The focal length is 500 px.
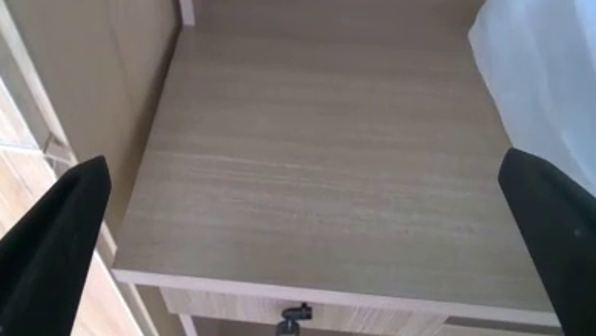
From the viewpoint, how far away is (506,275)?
1.435 ft

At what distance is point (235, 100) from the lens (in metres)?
0.527

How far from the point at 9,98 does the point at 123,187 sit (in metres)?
0.188

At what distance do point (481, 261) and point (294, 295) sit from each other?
0.163 metres

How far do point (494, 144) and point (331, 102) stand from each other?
0.168 meters

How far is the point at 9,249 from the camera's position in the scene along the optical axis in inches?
3.47

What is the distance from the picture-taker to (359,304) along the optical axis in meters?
0.421

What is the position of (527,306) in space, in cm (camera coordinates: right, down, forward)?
(18.5, 11.2, 42.2)

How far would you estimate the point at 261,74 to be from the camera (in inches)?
21.75

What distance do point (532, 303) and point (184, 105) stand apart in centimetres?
36.5

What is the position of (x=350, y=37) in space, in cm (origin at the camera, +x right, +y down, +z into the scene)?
(5.8, -15.1, 60.3)

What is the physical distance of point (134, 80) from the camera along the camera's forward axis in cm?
47.0

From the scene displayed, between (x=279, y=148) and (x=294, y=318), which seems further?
(x=279, y=148)

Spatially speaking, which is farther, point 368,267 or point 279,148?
point 279,148

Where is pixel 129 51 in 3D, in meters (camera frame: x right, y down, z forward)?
(-0.154, -0.105, 0.450)

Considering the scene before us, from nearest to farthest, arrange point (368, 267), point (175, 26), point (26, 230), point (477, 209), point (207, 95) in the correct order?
point (26, 230), point (368, 267), point (477, 209), point (207, 95), point (175, 26)

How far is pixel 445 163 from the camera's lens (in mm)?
504

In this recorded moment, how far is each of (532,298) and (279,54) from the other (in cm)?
34.9

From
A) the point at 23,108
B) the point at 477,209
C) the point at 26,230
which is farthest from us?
the point at 477,209

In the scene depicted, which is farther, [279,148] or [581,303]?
[279,148]

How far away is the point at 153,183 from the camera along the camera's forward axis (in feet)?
1.495

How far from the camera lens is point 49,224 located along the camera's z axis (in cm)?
9.7

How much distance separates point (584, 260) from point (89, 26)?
362 millimetres
